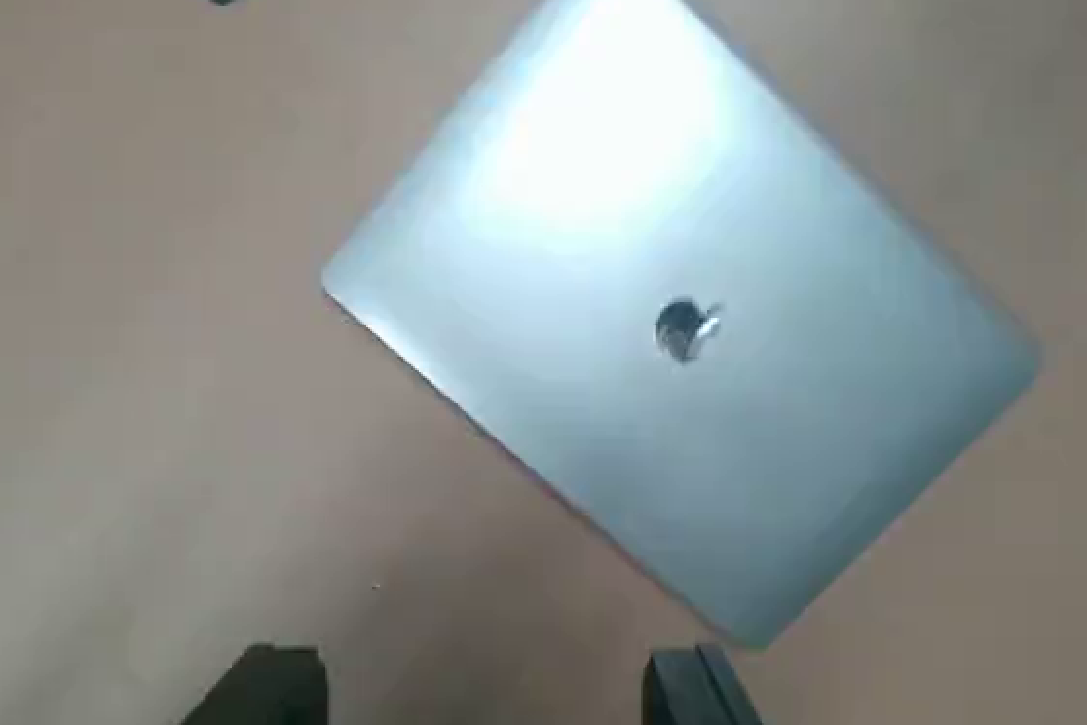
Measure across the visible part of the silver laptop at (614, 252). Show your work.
Actual size ≈ 30.4 cm
Endpoints: (459, 102), (890, 519)
Size in the image = √((890 - 459)² + (519 - 102)²) = 600 px
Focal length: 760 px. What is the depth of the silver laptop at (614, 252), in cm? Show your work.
Depth = focal length · actual size / size in the image = 760 · 30.4 / 600 = 38.5 cm
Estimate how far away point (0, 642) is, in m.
0.416
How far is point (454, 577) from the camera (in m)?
0.406
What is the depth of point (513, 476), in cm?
39.4
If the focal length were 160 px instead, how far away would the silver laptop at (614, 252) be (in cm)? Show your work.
Depth = focal length · actual size / size in the image = 160 · 30.4 / 600 = 8.1 cm
